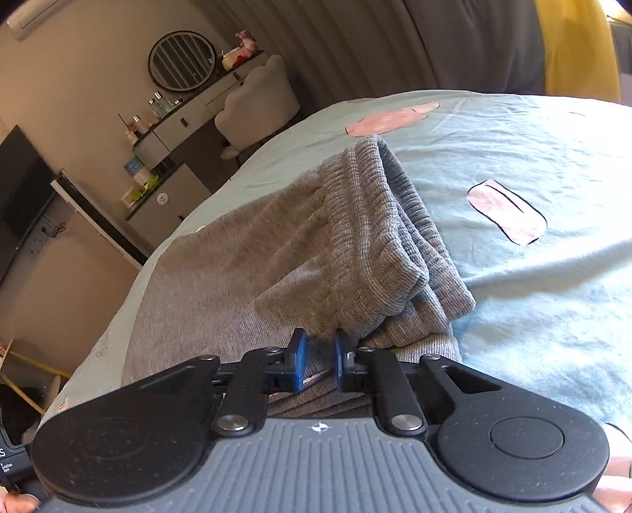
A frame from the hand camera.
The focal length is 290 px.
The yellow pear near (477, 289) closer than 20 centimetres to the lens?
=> Not in the image.
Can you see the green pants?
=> No.
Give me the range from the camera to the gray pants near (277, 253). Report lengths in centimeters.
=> ~23.6 centimetres.
